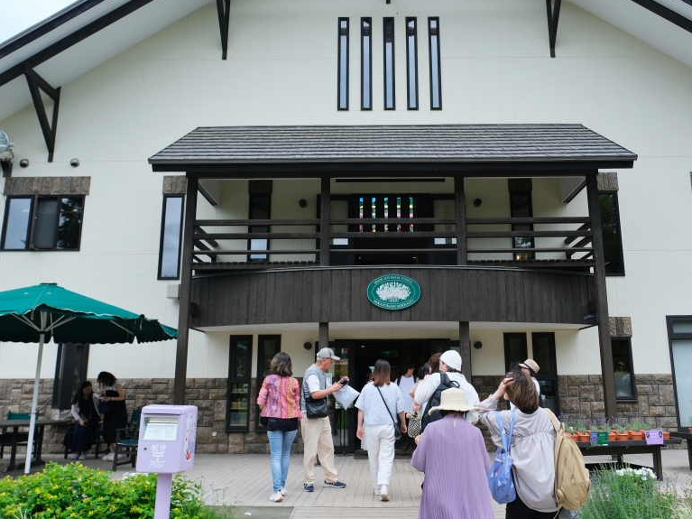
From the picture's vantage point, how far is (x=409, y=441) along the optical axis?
1249 centimetres

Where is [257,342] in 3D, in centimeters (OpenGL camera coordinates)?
(-192, -181, -1442)

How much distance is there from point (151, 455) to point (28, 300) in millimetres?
5082

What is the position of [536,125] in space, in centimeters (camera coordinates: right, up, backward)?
(426, 299, -1428)

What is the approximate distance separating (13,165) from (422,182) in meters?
9.41

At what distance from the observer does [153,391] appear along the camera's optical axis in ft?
46.8

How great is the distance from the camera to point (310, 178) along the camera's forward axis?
1338 centimetres

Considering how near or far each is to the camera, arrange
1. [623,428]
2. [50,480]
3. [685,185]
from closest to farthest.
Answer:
[50,480] < [623,428] < [685,185]

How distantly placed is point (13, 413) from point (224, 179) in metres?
6.06

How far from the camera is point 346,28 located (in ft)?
51.7

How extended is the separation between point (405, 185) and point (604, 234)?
4.62 m

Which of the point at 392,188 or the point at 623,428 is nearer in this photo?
the point at 623,428

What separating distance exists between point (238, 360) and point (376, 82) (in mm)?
7189

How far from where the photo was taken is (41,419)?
13859 mm

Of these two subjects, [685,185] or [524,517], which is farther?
[685,185]

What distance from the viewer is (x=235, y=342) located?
14.5m

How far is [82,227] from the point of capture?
1508cm

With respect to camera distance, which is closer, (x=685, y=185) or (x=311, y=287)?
(x=311, y=287)

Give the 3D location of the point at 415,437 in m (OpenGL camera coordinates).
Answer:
(0.86, -2.19, -8.03)

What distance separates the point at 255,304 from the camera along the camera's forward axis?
12410mm

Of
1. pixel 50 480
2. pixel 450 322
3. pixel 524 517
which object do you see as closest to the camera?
pixel 524 517

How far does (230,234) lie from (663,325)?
9.46 metres

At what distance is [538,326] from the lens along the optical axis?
12.9 m
